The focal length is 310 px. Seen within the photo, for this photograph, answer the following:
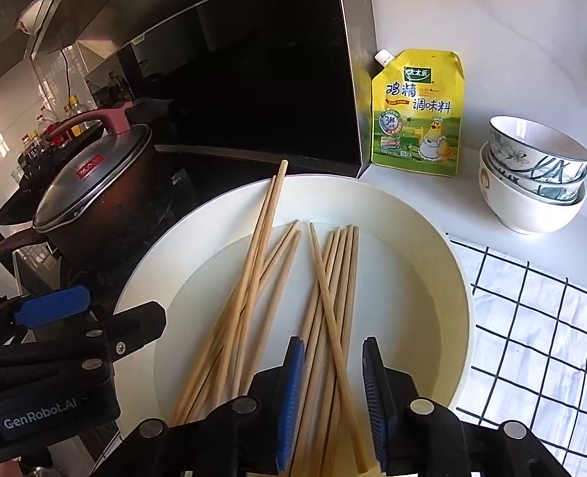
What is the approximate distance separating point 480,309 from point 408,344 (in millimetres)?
88

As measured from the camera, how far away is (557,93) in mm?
230

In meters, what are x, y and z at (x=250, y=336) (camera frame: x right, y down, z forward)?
(-0.038, 0.083, 0.253)

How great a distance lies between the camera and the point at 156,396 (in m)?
0.23

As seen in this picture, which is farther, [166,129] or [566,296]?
[166,129]

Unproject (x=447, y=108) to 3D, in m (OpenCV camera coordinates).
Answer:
(0.190, -0.175, 0.333)

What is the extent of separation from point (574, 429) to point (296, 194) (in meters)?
0.35

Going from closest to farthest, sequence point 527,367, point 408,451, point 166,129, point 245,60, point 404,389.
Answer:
point 408,451, point 404,389, point 527,367, point 245,60, point 166,129

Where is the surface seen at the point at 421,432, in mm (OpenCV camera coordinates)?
(31, 49, 61)

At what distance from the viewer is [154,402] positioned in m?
0.22

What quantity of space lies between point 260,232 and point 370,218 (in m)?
0.10

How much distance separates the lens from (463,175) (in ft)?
1.24

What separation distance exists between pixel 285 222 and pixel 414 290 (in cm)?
15.7

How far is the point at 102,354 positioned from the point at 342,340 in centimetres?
17.8

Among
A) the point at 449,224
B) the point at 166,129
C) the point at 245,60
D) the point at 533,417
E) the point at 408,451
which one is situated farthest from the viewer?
the point at 166,129

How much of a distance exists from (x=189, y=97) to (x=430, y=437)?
61.6cm

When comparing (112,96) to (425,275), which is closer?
(425,275)

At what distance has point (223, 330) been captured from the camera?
0.26 meters

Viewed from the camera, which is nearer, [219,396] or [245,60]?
[219,396]

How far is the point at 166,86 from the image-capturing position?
0.54 meters

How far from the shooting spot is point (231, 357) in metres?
0.24

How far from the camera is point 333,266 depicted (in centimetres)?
27.9

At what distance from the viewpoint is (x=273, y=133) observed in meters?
0.47
